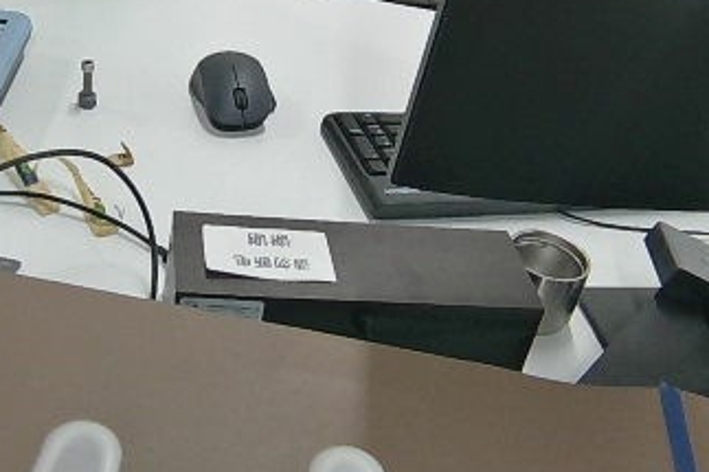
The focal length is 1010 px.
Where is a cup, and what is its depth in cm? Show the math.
Location: (558, 266)
Edges: (546, 232), (568, 319)
Size in pixels = √((568 - 546)² + (319 - 232)²) = 90 px
Real size ≈ 6.2 cm
Depth = focal length · real size / size in pixels = 1010 · 6.2 / 90 = 69.6 cm
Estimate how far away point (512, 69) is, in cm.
54.2
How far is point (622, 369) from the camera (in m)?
0.63
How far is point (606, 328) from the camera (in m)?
0.71
